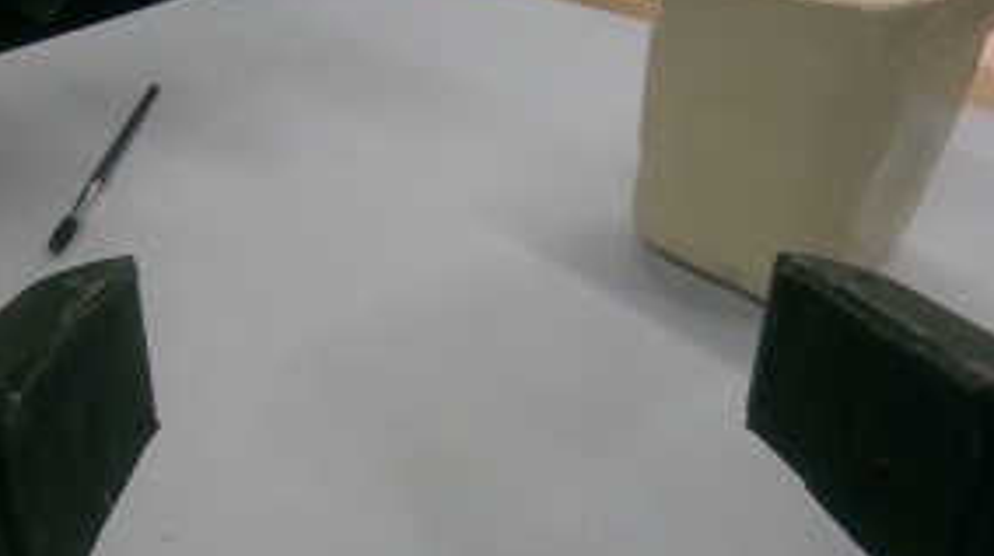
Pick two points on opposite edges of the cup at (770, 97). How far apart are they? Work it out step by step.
True size ≈ 9.8 cm
Opposite edges: (644, 80), (952, 122)
Size in pixels = √((952 - 644)² + (122 - 80)²) = 311 px
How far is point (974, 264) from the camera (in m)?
0.276
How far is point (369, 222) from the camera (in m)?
0.335
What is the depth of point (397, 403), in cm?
25.2
